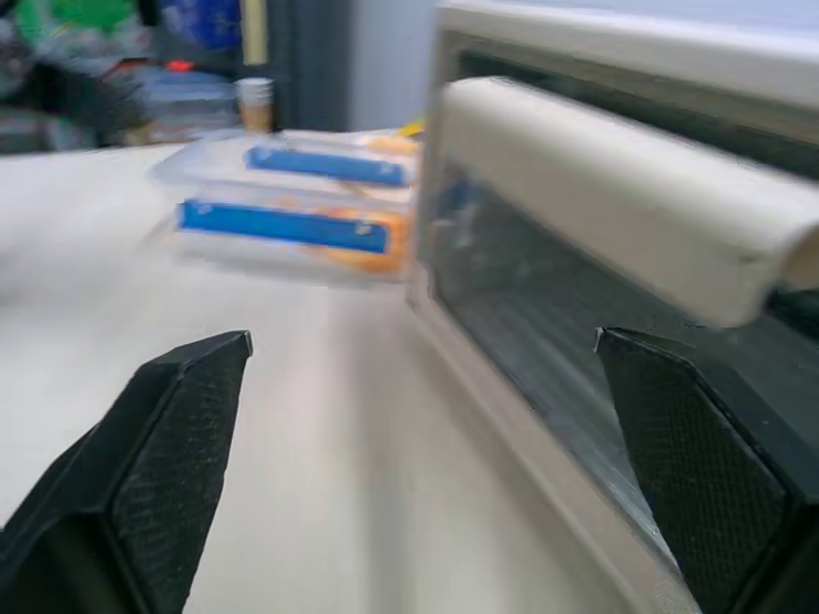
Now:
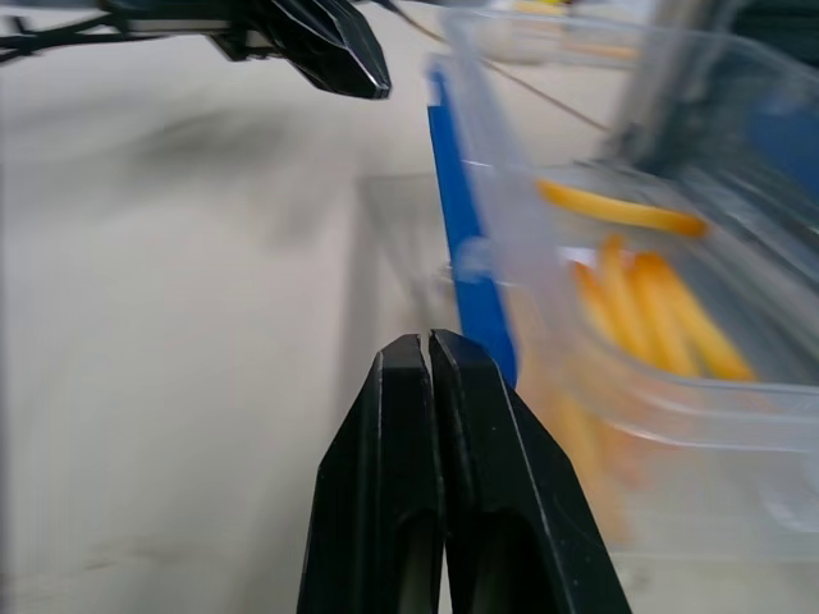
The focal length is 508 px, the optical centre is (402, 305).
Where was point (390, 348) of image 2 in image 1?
on the gripper
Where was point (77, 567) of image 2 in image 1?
out of view
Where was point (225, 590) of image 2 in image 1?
out of view
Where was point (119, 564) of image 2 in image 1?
out of view
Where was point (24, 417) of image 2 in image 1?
out of view
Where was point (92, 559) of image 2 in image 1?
out of view
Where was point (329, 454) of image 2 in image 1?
on the gripper
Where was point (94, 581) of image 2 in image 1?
out of view
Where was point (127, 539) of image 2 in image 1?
out of view
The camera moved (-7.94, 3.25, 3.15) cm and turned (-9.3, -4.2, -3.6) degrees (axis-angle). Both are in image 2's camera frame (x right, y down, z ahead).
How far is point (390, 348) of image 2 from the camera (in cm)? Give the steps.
Same point in image 1: it moves with the camera, so can't triangulate
Depth by eye ≈ 8.4 cm
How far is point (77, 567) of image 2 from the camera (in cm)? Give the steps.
Same point in image 1: out of view, so can't triangulate
Depth by eye ≈ 12.6 cm
